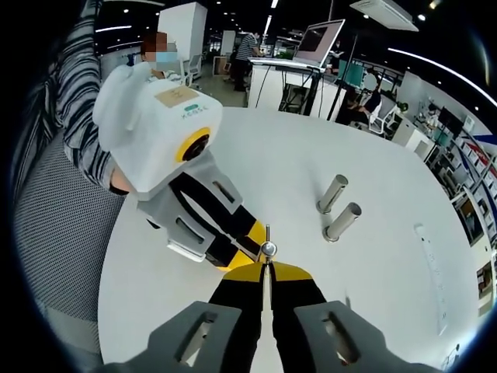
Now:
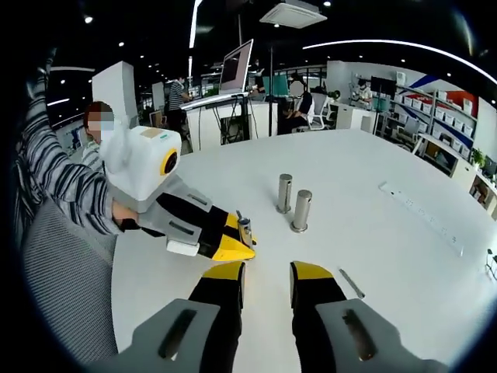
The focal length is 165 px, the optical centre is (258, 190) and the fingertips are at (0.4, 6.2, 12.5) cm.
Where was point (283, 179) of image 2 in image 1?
[339, 181]
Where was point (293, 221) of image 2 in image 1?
[328, 228]
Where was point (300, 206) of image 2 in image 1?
[343, 218]
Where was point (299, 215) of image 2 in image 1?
[337, 225]
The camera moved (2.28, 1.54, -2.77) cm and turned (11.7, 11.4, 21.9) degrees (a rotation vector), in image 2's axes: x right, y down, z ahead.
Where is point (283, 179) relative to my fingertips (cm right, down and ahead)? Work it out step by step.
In image 1: (339, 181)
Lens distortion: too large to triangulate
Depth by eye ~ 24.0 cm
Right of the camera = (x - centre x) * depth / focal length = (283 - 258) * 24.0 / 165 = 3.6 cm
Down from the camera = (y - centre y) * depth / focal length = (179 - 190) * 24.0 / 165 = -1.6 cm
From the fingertips = (right, down, depth) - fingertips = (3.6, -1.6, 24.0) - (0.4, 6.2, 12.5) = (3.2, -7.8, 11.5) cm
Between the fingers? no
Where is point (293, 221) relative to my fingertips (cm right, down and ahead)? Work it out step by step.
In image 1: (328, 228)
Lens distortion: too large to triangulate
Depth by eye ~ 23.9 cm
Right of the camera ~ 5.3 cm
Down from the camera ~ 4.7 cm
From the fingertips = (right, down, depth) - fingertips = (5.3, 4.7, 23.9) - (0.4, 6.2, 12.5) = (4.9, -1.5, 11.4) cm
Between the fingers? no
